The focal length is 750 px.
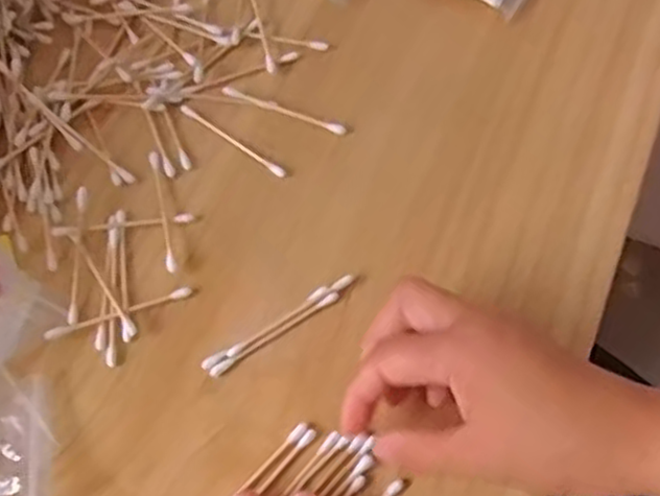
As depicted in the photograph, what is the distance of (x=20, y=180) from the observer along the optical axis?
400 mm

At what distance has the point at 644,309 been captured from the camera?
96.9 cm

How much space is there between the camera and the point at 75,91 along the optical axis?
1.370ft

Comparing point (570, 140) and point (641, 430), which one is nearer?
point (641, 430)

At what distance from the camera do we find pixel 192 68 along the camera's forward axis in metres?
0.423

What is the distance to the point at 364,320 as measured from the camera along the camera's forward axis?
1.218 ft

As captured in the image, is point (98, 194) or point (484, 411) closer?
point (484, 411)

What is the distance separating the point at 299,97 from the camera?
0.426 meters

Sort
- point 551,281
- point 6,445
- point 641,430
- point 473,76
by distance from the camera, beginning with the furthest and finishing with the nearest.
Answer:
point 473,76
point 551,281
point 6,445
point 641,430

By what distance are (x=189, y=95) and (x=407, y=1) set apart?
142 mm

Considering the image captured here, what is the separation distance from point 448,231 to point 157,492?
0.636ft

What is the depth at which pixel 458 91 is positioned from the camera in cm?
43.1

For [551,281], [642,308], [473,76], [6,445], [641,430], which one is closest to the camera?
[641,430]

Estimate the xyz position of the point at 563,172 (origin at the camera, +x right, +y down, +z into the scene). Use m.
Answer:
(0.128, -0.041, 0.414)

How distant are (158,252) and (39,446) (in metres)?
0.108

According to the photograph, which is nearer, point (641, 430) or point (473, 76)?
point (641, 430)

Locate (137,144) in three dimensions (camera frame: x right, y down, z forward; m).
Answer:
(-0.105, -0.056, 0.410)

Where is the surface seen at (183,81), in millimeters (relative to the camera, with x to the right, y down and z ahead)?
(-83, -94, 425)

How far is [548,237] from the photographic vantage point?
0.398 meters

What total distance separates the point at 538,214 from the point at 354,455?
164mm

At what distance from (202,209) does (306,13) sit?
14.4 cm

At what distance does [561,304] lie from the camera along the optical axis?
1.244 feet

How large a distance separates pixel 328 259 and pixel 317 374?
6.0 cm
